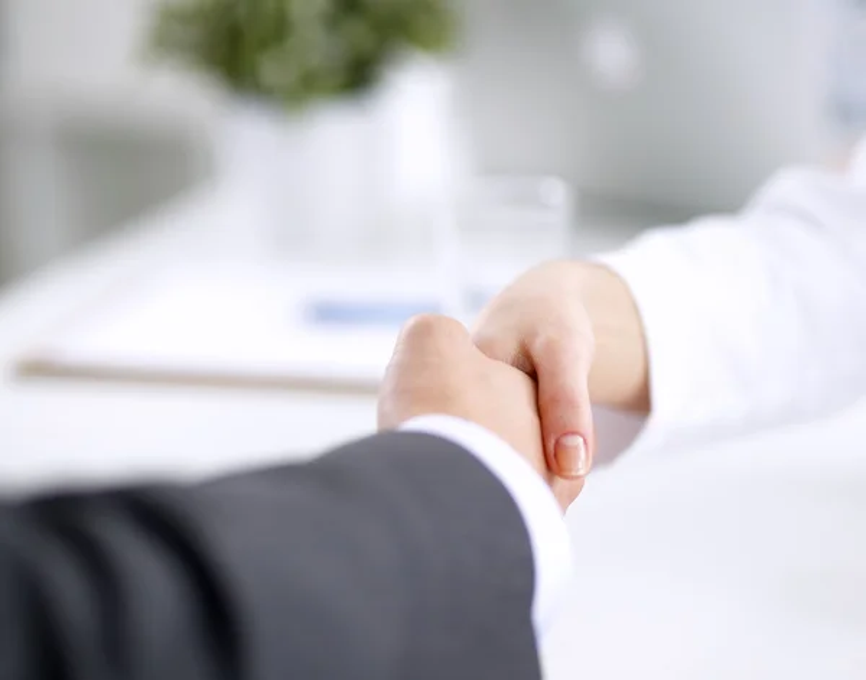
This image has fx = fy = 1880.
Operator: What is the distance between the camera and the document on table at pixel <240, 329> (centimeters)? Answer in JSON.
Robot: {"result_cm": 112.9}
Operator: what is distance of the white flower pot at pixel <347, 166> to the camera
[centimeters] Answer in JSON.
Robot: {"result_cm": 140.6}
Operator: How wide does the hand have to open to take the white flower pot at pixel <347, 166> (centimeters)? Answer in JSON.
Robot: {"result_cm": 11.6}
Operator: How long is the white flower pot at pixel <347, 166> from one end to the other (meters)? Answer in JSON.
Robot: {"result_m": 0.171}
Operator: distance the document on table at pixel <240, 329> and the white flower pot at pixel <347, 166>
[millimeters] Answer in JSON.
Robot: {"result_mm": 307}
